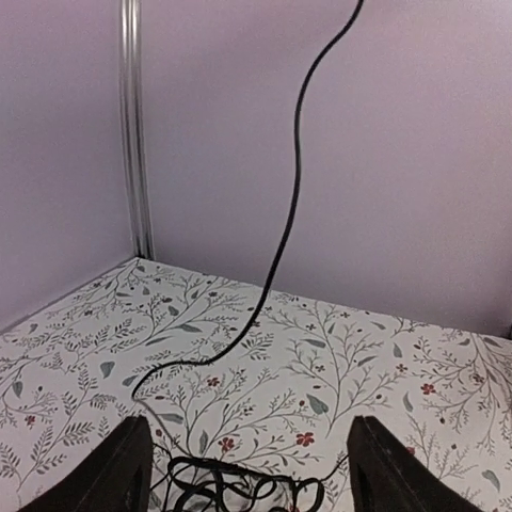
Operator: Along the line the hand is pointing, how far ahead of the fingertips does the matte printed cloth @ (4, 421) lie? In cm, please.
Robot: 13.3
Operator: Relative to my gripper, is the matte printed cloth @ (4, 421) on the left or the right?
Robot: left
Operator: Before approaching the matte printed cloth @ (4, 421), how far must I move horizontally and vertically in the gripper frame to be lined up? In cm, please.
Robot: left: 26.9, down: 21.4
